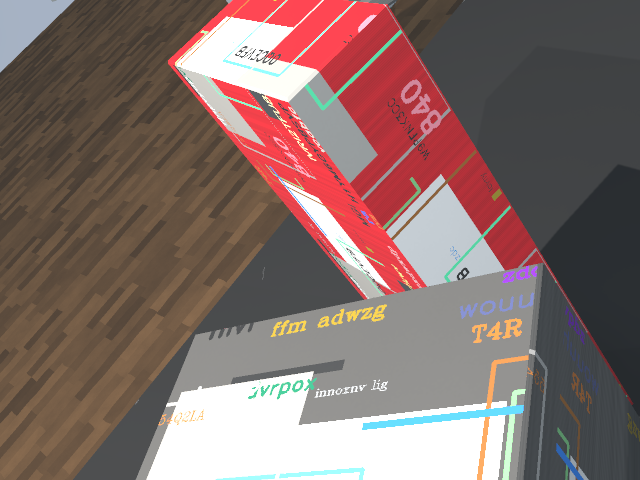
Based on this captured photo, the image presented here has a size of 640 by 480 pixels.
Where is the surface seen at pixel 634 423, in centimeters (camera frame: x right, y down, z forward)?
(7.2, 4.2, 19.4)

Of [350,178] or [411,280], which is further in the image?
[411,280]

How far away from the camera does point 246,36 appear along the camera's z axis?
0.262m

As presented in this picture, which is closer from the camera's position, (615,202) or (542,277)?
(542,277)

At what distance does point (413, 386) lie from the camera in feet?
0.534

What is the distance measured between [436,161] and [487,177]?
0.021 metres

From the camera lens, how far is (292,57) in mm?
231

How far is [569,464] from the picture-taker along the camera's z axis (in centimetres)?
15.5

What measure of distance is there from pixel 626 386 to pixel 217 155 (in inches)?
75.17

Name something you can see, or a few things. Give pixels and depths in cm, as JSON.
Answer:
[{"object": "box", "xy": [356, 142], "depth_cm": 23.0}]

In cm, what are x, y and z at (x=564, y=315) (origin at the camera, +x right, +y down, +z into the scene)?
(4.9, 1.5, 17.0)

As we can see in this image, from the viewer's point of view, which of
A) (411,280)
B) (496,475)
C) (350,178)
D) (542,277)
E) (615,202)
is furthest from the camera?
(615,202)

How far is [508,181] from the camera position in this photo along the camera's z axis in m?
0.459

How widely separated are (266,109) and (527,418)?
0.125 metres

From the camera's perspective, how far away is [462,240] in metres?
0.259

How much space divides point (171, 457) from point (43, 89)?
3.614 metres

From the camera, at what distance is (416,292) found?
18.0cm

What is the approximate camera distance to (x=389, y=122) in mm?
233
